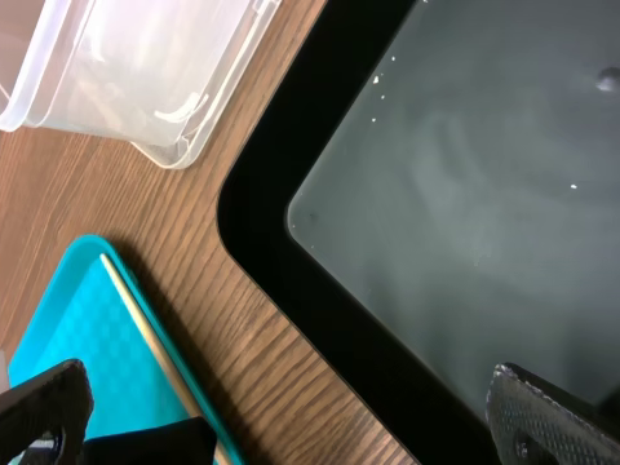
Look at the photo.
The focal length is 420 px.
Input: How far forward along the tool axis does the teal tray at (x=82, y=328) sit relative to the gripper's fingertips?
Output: approximately 19.0 cm
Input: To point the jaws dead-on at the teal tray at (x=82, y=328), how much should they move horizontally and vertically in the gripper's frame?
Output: left by 16.1 cm, down by 13.3 cm
